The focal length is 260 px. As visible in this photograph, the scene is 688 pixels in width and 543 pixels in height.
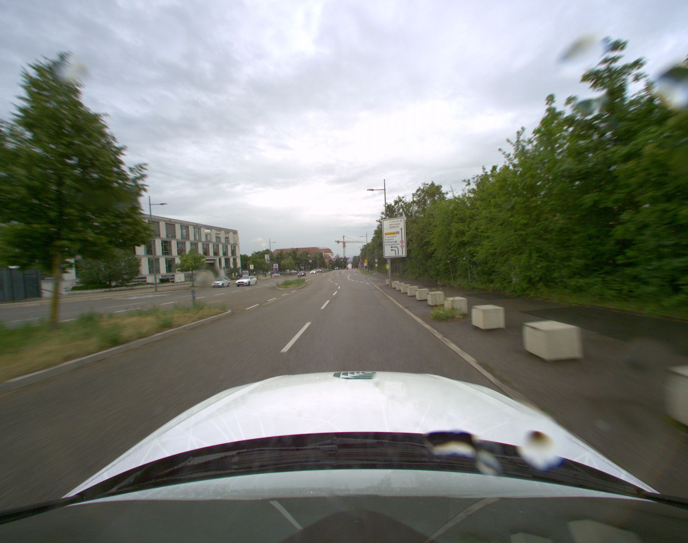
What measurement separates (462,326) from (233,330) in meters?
5.81

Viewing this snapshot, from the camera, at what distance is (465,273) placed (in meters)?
16.9

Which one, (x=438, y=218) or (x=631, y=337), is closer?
(x=631, y=337)

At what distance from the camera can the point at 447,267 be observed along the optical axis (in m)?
20.7

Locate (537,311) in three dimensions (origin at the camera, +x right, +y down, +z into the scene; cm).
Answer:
(540, 109, 722)

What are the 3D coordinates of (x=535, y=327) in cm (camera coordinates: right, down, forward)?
(301, 87, 407)

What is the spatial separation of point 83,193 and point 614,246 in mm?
15745

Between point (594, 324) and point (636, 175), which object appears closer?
point (594, 324)

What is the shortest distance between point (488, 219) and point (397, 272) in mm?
30527

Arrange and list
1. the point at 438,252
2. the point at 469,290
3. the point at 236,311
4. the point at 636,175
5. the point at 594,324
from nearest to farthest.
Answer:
the point at 594,324 → the point at 636,175 → the point at 236,311 → the point at 469,290 → the point at 438,252

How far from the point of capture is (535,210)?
35.2ft

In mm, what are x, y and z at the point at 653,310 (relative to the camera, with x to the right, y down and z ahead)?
(7046, 884, 5817)

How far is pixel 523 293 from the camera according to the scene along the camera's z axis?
1049 cm

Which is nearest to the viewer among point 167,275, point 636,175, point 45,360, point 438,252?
point 45,360

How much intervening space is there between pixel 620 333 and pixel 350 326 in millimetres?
5409

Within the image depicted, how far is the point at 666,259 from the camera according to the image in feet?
18.2

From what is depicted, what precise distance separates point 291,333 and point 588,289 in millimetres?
8899

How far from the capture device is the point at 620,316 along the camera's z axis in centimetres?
585

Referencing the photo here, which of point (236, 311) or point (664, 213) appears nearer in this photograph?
point (664, 213)

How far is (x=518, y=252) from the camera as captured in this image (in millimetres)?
11102

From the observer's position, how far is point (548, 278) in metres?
9.60

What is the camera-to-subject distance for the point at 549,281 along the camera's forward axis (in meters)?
9.36

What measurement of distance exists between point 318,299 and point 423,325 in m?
7.54
